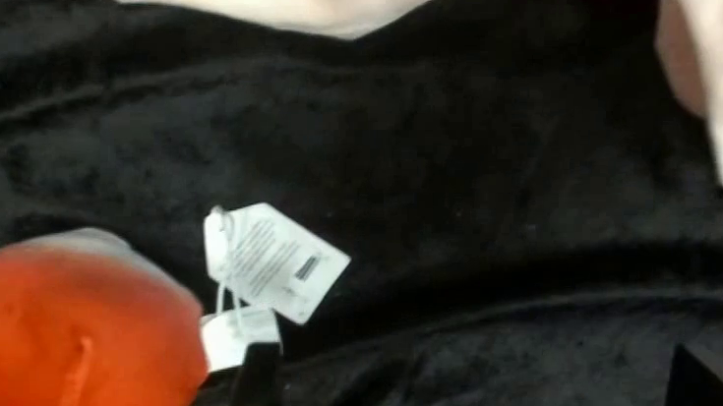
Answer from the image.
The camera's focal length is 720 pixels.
- the larger tag near (274, 261) length: 0.054 m
- the larger tag near (274, 261) width (real): 0.036 m
